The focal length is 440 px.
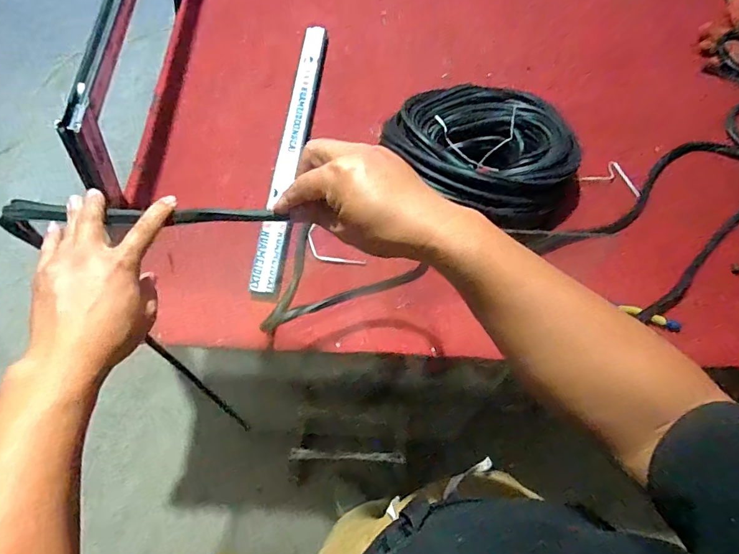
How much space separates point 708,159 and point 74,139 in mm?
1314

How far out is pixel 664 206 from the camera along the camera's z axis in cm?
122.3

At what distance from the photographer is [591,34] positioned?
126.1 cm

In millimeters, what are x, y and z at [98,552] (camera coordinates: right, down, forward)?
(-872, 886, 1400)

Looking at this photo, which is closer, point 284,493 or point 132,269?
point 132,269

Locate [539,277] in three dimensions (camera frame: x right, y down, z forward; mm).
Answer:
(135, 0, 345)

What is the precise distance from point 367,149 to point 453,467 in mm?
1238

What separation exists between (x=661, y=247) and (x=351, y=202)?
1270 millimetres

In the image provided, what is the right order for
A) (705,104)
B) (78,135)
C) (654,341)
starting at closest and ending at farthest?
(654,341)
(78,135)
(705,104)

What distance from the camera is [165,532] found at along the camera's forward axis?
1448 millimetres

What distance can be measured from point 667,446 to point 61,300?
19.56 inches

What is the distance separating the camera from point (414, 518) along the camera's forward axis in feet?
1.52

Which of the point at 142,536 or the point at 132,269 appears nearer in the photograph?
the point at 132,269

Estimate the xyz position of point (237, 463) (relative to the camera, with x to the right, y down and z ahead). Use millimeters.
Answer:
(-457, 644, 1503)

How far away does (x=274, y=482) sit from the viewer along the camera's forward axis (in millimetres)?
1480

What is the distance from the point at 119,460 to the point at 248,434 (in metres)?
0.45

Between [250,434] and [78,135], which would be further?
[250,434]

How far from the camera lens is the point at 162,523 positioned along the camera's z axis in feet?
4.77

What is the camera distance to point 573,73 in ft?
4.51

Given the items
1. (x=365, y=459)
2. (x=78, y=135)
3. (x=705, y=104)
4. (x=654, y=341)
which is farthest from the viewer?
(x=365, y=459)

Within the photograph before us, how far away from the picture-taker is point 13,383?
33.4 centimetres

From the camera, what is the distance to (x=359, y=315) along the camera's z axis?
792 millimetres

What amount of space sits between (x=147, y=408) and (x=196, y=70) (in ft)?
3.73
